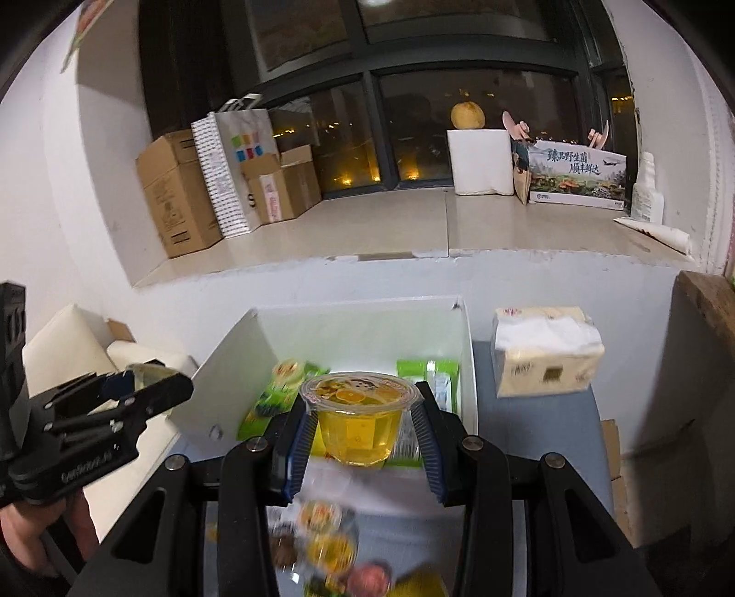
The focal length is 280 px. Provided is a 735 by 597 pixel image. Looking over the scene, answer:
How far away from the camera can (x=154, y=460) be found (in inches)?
22.73

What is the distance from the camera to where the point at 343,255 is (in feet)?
1.464

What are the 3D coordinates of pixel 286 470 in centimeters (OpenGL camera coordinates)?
(-2.1, -4.2, -6.7)

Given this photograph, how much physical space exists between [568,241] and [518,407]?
0.283 metres

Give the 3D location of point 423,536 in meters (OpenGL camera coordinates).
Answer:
(0.057, -0.204, -0.200)

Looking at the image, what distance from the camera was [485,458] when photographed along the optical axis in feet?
0.213

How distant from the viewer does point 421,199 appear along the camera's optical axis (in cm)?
68.8

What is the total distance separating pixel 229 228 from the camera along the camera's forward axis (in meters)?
0.764

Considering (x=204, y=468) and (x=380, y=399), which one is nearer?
(x=204, y=468)

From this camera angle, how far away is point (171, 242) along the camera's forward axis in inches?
29.97

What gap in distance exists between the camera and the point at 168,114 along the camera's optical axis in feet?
2.337

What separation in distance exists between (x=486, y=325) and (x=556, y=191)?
41.7 centimetres

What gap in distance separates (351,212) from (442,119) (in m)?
0.442

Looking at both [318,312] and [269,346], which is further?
[269,346]

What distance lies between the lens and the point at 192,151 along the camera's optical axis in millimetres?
613

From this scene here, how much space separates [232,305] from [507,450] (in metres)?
0.567

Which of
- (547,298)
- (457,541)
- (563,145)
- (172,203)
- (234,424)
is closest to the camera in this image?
(457,541)

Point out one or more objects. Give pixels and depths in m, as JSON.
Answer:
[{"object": "tissue pack", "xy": [545, 354], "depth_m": 0.257}]
